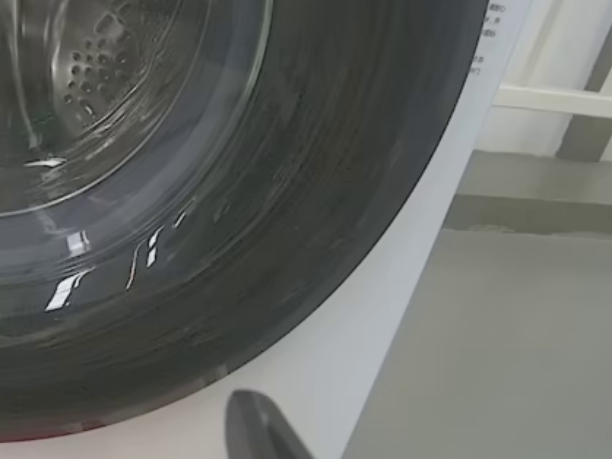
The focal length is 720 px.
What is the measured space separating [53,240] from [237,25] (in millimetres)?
163

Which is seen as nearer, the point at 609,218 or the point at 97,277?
the point at 97,277

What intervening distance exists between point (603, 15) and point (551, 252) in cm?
44.6

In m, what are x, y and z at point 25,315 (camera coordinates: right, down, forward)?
(-0.168, 0.050, 0.414)

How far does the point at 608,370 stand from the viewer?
4.202 feet

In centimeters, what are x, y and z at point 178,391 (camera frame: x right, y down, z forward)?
(-7.8, 10.4, 45.4)

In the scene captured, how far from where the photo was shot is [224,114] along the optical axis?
1.410ft

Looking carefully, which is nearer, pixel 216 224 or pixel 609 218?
pixel 216 224

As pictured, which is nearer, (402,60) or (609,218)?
(402,60)

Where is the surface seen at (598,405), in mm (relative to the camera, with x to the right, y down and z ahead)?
(421, 265, 1178)

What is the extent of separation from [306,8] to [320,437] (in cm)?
30.1

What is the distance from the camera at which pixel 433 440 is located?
3.115 ft

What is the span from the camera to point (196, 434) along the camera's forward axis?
20.22 inches

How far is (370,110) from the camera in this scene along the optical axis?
415 millimetres

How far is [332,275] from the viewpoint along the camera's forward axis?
0.452 meters

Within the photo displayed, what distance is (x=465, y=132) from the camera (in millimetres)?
456

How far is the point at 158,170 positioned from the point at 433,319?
2.863ft

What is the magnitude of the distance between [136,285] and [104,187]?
2.57 inches

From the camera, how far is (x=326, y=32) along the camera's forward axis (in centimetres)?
40.7

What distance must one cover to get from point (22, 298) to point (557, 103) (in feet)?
4.625

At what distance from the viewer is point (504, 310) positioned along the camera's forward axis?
1351 millimetres
